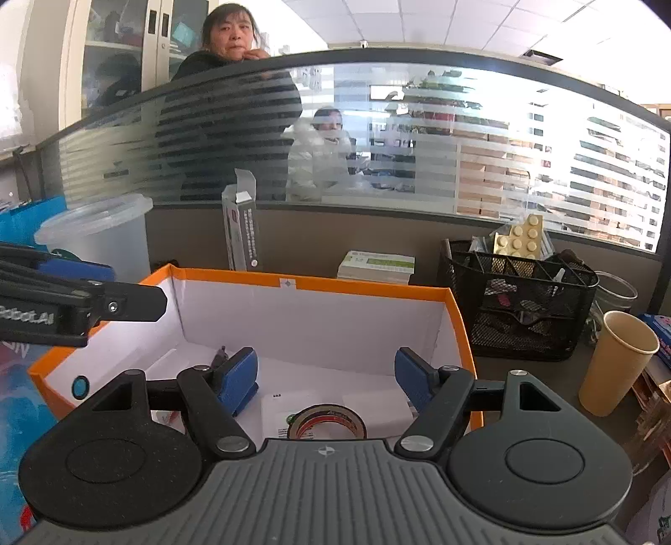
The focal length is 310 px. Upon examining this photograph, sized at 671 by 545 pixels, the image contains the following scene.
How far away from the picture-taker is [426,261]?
1.320ft

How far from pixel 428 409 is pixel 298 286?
215 mm

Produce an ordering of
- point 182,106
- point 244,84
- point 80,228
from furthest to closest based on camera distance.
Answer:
1. point 182,106
2. point 244,84
3. point 80,228

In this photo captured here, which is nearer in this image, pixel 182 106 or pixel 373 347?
pixel 373 347

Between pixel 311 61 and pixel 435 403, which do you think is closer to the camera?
pixel 435 403

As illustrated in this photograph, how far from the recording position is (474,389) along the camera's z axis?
8.2 cm

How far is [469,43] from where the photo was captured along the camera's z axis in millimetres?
3060

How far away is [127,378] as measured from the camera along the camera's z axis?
0.251 ft

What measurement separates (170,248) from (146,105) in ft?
0.901

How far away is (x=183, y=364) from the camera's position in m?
0.311

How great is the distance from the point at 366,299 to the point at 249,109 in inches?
12.84

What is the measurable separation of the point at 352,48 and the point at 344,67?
0.030m

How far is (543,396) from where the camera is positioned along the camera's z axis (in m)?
0.066

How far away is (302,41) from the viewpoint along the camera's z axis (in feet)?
9.703

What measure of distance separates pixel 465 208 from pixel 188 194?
0.433 m

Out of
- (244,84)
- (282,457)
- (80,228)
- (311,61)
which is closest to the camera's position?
(282,457)

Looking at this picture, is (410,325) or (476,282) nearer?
(410,325)

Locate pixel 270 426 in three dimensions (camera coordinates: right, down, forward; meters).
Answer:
(-0.041, 0.115, 0.223)

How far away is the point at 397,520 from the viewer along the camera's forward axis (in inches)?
1.45

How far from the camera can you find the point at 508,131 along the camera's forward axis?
31.1 cm

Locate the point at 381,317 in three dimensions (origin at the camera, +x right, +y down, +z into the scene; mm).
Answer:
(51, 34, 270)

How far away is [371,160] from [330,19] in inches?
152.42

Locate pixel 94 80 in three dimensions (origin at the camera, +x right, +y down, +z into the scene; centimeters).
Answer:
(-71.2, -62.0, 62.9)
